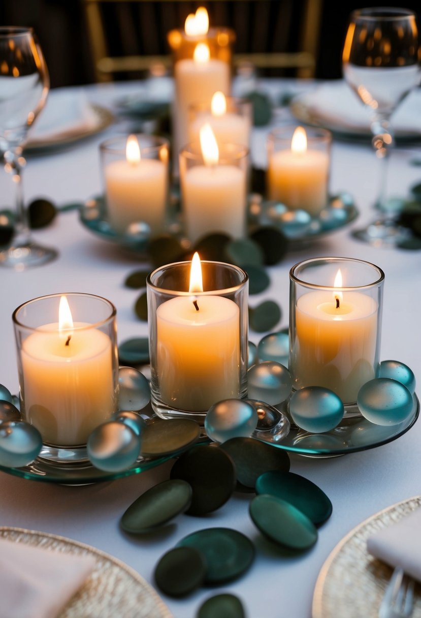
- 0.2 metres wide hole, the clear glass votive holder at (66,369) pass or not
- yes
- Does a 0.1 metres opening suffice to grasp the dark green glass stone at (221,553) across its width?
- yes
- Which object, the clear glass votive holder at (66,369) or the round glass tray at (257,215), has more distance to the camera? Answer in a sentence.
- I'd go with the round glass tray.
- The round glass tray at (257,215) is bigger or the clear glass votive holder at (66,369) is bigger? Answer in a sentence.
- It'd be the round glass tray.
